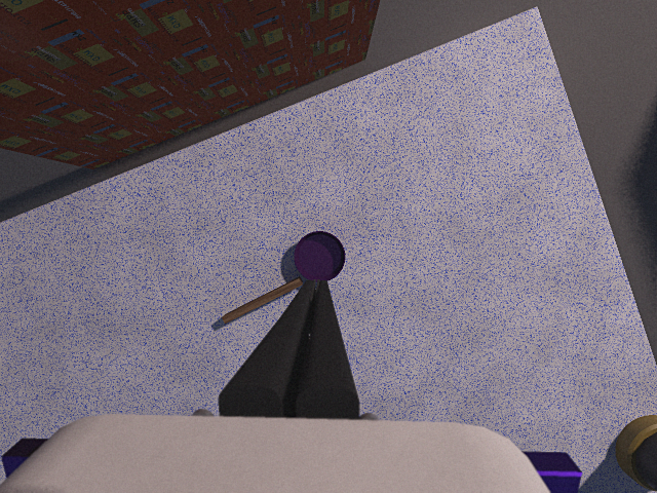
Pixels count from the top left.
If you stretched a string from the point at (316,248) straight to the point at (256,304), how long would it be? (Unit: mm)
99 mm.

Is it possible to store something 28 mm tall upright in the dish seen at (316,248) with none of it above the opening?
No.

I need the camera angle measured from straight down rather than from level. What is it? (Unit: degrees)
4°.

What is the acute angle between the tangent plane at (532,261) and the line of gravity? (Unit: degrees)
90°.

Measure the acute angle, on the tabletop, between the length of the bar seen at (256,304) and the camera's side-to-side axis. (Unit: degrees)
27°.

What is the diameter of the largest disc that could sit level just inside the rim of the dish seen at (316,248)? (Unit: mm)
58 mm.

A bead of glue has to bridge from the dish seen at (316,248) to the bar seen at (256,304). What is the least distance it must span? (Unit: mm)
5 mm.

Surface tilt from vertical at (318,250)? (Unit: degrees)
90°.

